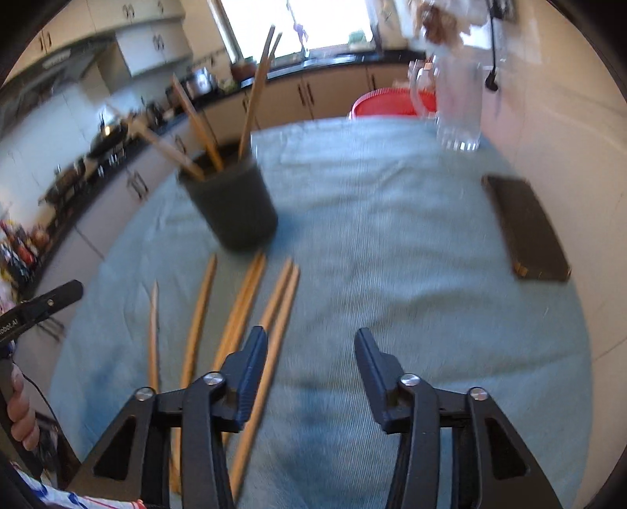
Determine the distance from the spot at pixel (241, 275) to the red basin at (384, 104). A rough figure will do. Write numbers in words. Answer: eighty-one centimetres
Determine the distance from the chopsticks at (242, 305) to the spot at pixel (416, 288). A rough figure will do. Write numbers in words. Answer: fifteen centimetres
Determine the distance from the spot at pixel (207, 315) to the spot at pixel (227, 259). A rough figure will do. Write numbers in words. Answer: seven centimetres
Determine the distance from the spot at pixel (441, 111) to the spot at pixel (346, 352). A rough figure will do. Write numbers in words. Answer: thirty-eight centimetres
